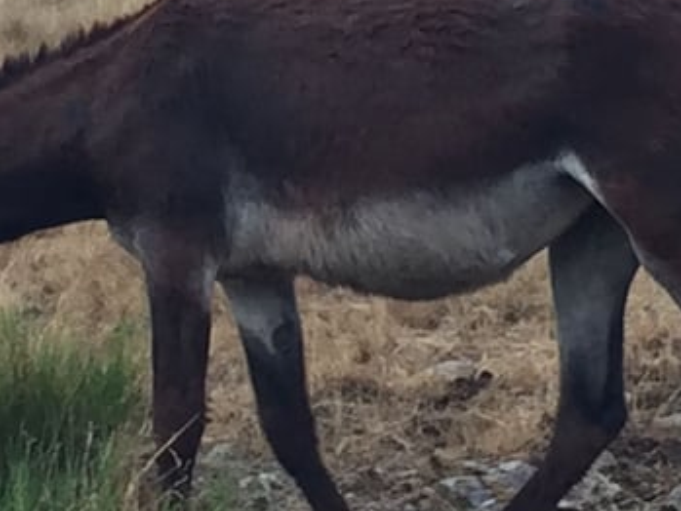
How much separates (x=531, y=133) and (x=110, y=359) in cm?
168

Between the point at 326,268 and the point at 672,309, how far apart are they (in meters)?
2.88

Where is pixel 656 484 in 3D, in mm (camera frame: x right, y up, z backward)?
(1036, -750, -6563)

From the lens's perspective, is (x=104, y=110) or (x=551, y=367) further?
(x=551, y=367)

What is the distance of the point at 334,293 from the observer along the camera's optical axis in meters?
9.01

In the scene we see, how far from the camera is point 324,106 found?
5510mm

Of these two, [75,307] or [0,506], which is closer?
[0,506]

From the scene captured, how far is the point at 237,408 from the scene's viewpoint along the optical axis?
717 cm

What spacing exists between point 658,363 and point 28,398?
2.54m

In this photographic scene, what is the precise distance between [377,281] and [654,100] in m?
0.91

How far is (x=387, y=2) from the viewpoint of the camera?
5.65 metres

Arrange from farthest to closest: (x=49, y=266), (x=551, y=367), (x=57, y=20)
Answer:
(x=57, y=20)
(x=49, y=266)
(x=551, y=367)

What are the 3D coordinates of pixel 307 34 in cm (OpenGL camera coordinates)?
(-9, 61, -565)

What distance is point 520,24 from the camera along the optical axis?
17.9 feet

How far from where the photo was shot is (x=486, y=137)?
17.5 ft

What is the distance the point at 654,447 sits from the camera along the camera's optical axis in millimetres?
6828

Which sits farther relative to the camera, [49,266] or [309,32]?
[49,266]

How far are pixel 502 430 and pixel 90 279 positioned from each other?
110 inches

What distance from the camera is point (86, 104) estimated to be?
5.79 metres

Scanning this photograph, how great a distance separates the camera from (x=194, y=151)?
5.55 metres

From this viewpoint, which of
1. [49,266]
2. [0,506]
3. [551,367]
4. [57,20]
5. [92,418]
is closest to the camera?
[0,506]

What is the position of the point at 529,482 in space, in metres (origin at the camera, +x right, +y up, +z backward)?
(0.53, -0.64, -5.66)

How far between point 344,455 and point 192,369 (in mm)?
1310
